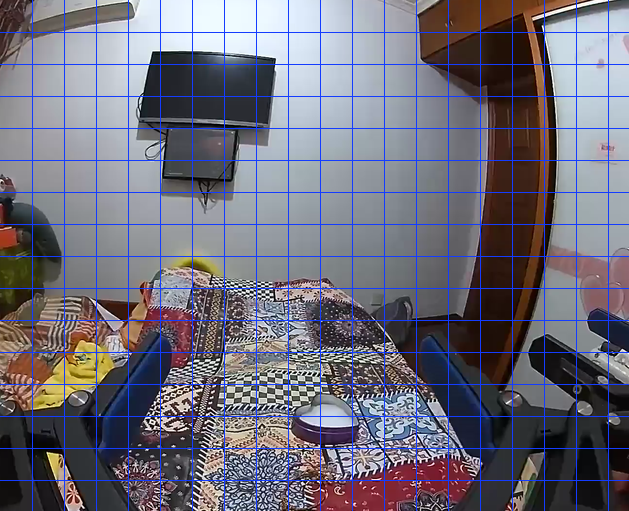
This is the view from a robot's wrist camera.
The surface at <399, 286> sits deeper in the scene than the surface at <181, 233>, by 0.54 m.
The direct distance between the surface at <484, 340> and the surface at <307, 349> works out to 1.84 m.
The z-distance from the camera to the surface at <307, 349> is 0.82 m.
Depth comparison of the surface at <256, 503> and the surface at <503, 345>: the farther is the surface at <503, 345>.
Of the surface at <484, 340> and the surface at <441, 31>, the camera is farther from the surface at <484, 340>.
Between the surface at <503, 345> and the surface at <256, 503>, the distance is 2.14 m.
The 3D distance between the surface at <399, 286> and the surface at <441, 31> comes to 1.89 m.
